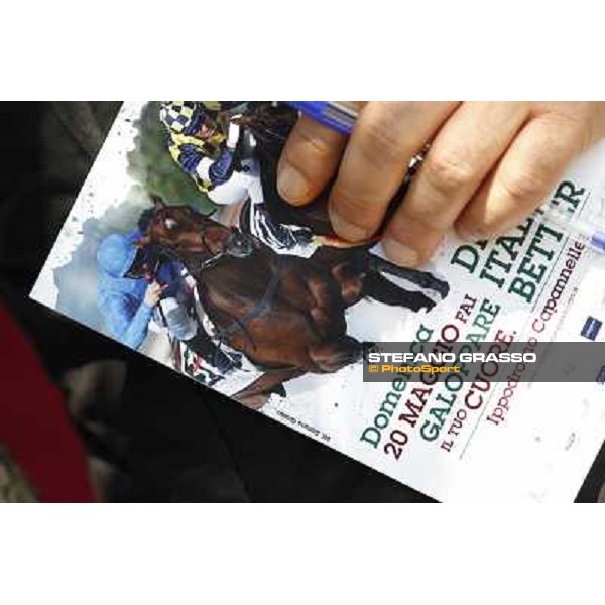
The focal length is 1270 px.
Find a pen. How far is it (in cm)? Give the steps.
Position in the image: (329, 114)
Edge pixels: (285, 101), (354, 121)
Size in pixels = √((354 - 285)² + (121 - 101)²) = 72 px
True size ≈ 2.2 cm
Distance from the camera = focal length · true size / size in pixels = 1270 · 2.2 / 72 = 38.8 cm
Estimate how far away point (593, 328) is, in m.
0.41
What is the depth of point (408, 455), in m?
0.41
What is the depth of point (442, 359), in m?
0.41
